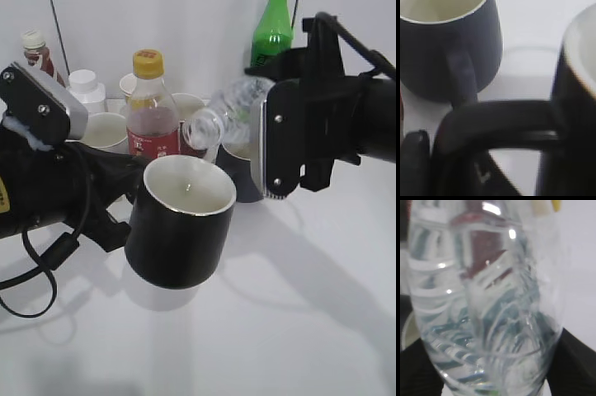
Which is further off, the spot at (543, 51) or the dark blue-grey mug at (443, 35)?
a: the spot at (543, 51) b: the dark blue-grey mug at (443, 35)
a

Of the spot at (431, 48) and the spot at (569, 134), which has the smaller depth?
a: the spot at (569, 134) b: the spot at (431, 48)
a

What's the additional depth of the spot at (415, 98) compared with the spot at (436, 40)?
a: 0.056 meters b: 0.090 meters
a

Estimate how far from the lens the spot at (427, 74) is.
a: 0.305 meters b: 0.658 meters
a

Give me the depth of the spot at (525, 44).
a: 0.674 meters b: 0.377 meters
b

